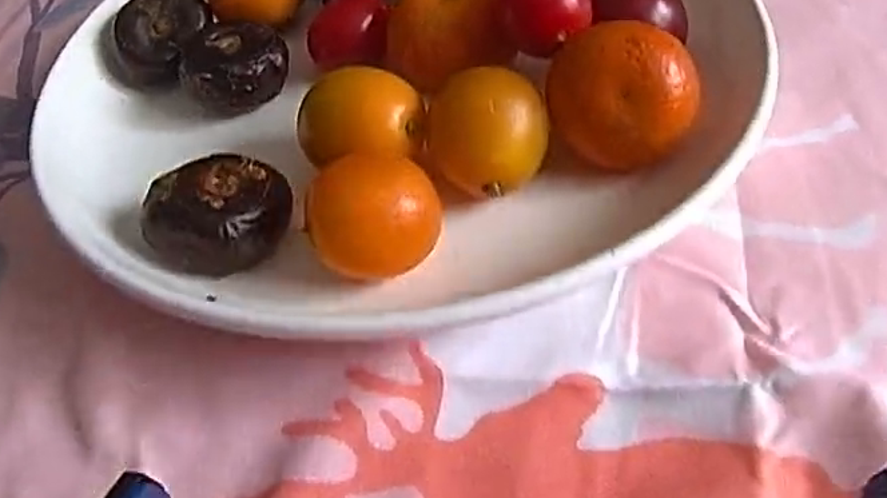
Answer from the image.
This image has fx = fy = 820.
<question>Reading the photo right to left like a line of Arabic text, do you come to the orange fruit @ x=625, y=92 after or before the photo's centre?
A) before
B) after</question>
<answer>A</answer>
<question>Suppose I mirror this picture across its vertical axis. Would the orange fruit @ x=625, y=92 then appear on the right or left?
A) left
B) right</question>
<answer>A</answer>
